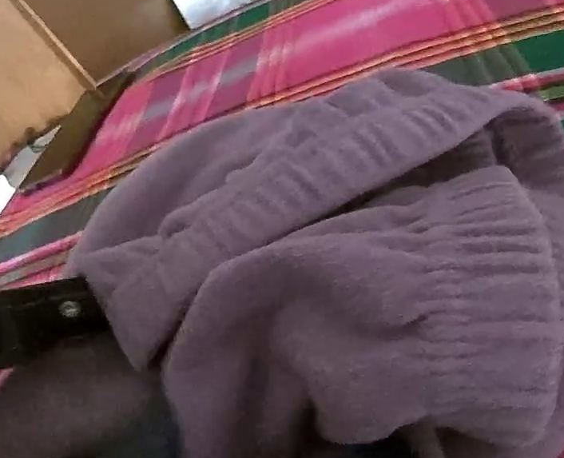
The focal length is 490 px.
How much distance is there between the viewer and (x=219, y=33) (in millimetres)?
445

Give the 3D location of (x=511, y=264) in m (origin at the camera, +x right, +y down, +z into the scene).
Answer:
(0.044, 0.006, 0.087)

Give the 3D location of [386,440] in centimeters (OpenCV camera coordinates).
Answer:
(2.1, 4.2, 9.2)

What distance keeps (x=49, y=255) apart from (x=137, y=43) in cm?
96.5

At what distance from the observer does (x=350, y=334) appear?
94 millimetres

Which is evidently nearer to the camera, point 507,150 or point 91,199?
point 507,150

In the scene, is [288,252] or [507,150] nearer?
[288,252]

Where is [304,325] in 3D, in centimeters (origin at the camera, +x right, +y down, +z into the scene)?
(0.5, 2.0, 10.0)

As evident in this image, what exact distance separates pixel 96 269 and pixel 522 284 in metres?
0.113

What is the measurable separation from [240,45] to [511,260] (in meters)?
0.362

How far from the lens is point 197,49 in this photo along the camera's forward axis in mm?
446

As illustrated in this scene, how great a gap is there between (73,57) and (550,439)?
42.56 inches

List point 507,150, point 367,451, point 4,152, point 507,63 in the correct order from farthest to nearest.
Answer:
1. point 4,152
2. point 507,63
3. point 507,150
4. point 367,451

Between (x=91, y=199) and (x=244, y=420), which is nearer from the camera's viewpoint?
(x=244, y=420)

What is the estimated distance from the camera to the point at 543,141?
13.9 cm

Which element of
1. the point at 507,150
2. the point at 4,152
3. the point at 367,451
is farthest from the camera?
the point at 4,152

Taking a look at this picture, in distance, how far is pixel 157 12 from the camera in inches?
48.00

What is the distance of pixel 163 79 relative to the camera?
43.6 cm

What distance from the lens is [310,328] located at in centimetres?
9.9

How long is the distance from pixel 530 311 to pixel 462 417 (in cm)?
2.3

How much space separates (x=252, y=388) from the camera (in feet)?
0.338

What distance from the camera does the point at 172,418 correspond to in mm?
97

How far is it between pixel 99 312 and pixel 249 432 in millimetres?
57
